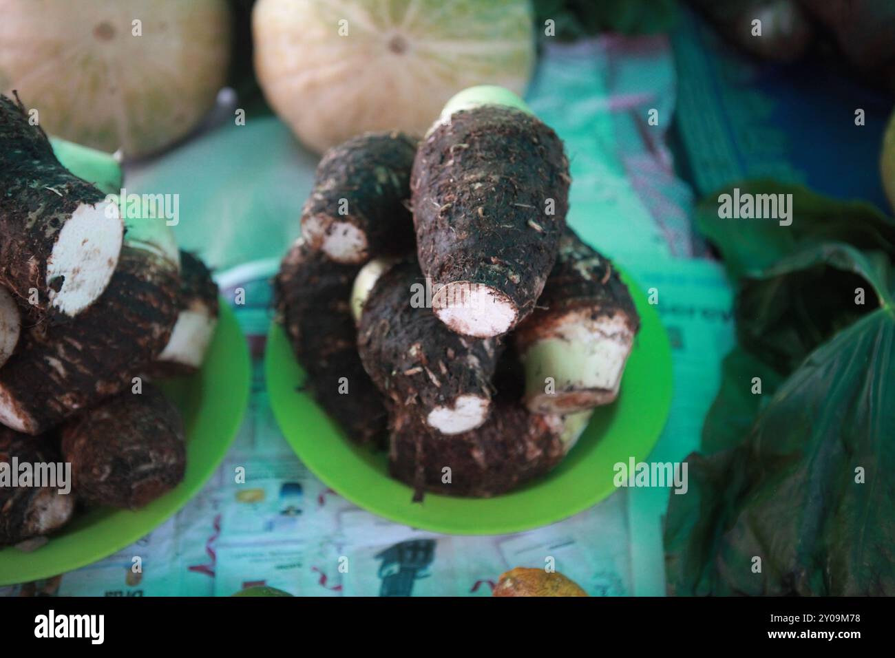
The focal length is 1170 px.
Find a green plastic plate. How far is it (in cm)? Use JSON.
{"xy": [504, 509], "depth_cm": 72.3}
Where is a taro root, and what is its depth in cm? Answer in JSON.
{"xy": [488, 212], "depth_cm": 64.7}
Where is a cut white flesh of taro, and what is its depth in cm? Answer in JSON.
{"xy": [84, 257], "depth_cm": 64.0}
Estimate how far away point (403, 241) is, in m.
0.740
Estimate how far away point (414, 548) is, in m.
0.760
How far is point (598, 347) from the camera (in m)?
0.700
